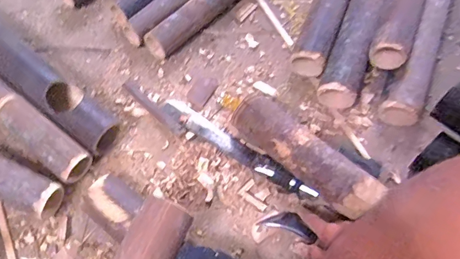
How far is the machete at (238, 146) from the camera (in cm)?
72.2
